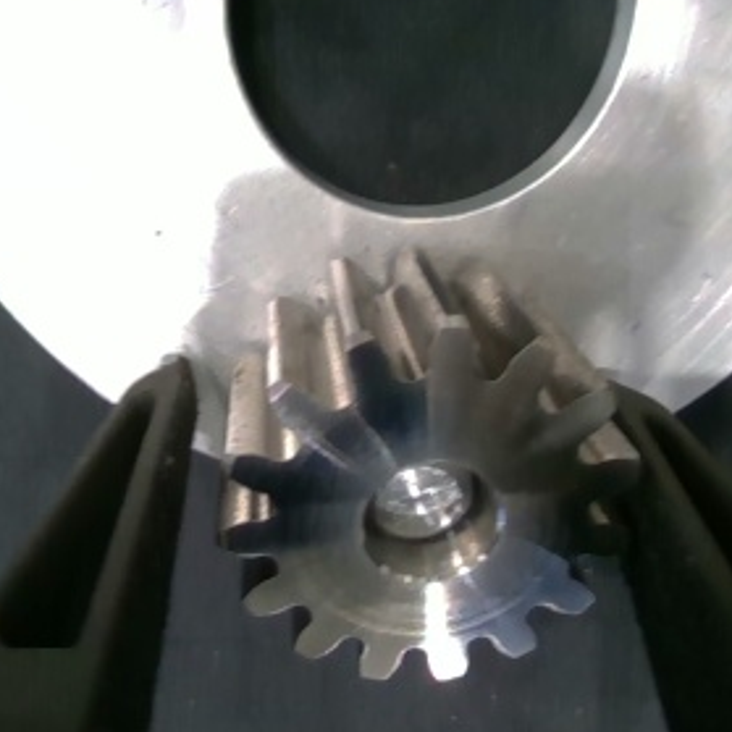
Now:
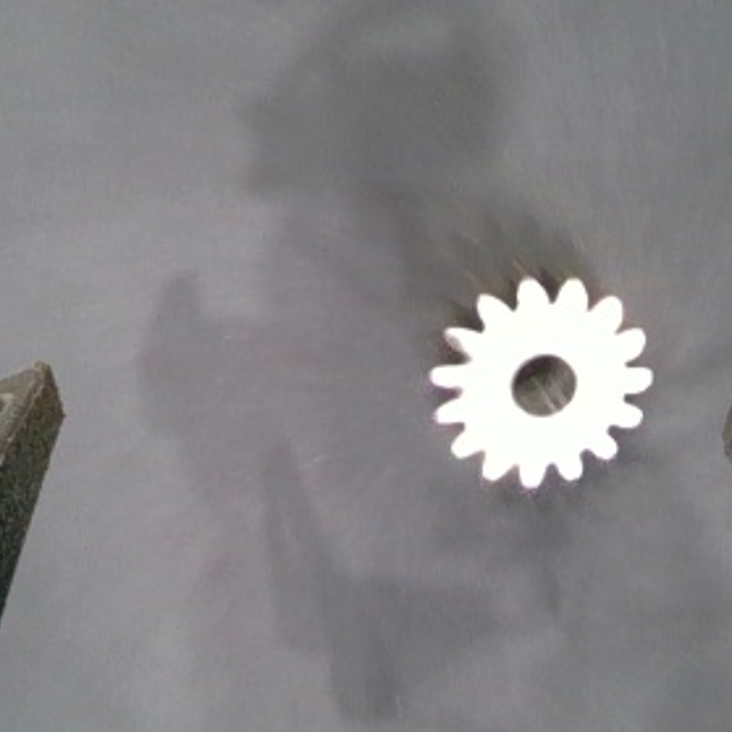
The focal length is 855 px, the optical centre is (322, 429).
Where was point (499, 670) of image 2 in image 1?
out of view
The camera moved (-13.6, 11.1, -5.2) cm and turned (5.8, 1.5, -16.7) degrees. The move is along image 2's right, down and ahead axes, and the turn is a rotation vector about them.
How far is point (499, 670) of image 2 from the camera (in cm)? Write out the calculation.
Match in image 1: out of view, so can't triangulate
Estimated depth ≈ 26.3 cm
